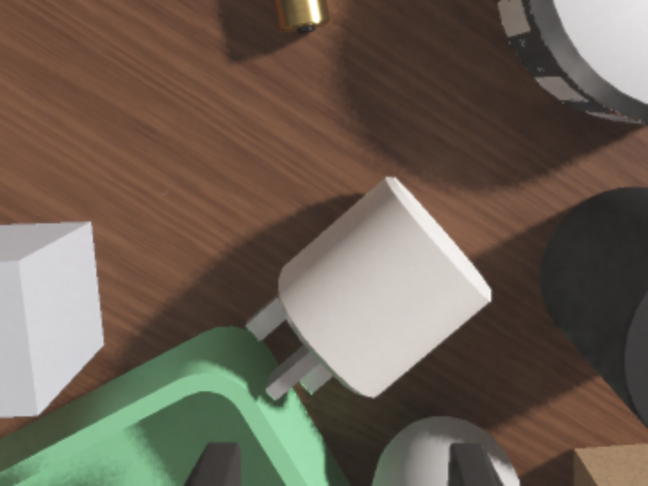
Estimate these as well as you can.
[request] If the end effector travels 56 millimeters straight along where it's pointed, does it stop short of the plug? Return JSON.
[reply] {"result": false}
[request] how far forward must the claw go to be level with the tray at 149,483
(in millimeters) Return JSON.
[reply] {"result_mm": 66}
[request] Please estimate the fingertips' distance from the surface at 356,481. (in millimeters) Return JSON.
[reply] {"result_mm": 89}
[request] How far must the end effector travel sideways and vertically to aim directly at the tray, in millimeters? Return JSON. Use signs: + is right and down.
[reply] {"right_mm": -63, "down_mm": 51}
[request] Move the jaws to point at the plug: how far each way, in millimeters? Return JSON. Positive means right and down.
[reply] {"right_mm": 6, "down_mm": -26}
